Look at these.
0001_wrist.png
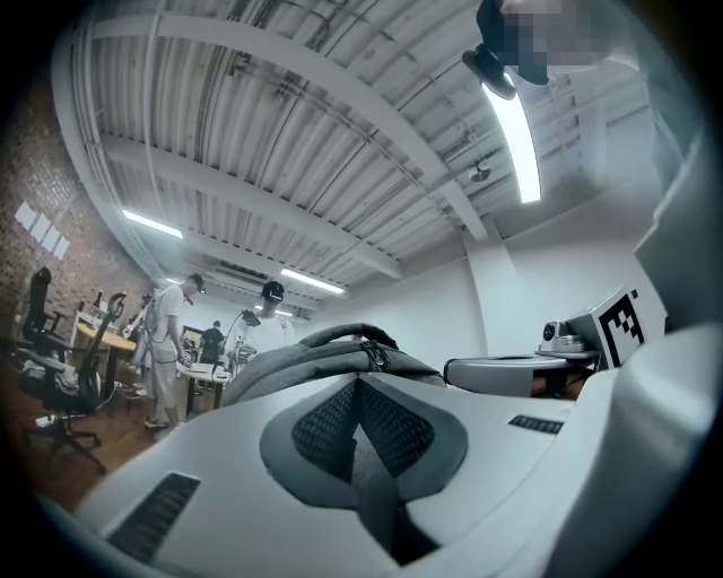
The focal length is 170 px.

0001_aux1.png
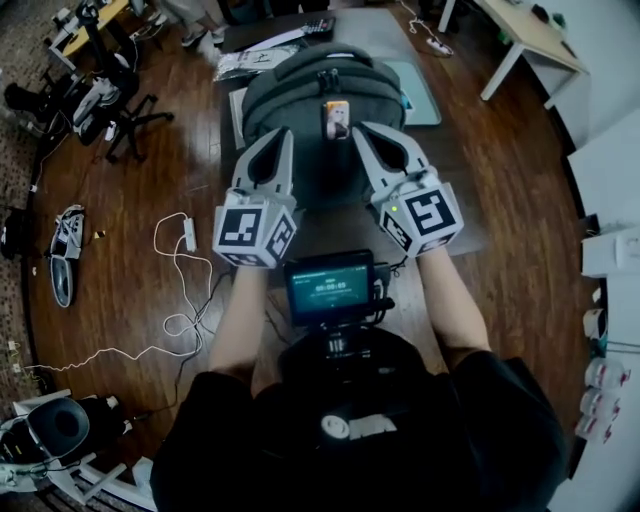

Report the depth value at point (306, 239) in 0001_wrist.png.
Point (306, 239) in 0001_wrist.png is at a depth of 2.83 metres.
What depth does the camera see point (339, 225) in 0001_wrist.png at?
The camera sees point (339, 225) in 0001_wrist.png at a depth of 2.51 metres.
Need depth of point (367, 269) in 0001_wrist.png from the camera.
The photo places point (367, 269) in 0001_wrist.png at a depth of 3.72 metres.
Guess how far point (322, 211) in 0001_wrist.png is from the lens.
The distance between the camera and point (322, 211) in 0001_wrist.png comes out to 2.27 metres.
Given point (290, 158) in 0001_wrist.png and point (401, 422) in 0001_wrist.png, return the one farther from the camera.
Of point (290, 158) in 0001_wrist.png and point (401, 422) in 0001_wrist.png, the one sitting further away is point (290, 158) in 0001_wrist.png.
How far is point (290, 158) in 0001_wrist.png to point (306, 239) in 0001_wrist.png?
Point (290, 158) in 0001_wrist.png and point (306, 239) in 0001_wrist.png sit about 1.43 metres from each other.
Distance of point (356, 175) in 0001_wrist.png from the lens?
In camera coordinates, point (356, 175) in 0001_wrist.png has a depth of 1.76 metres.
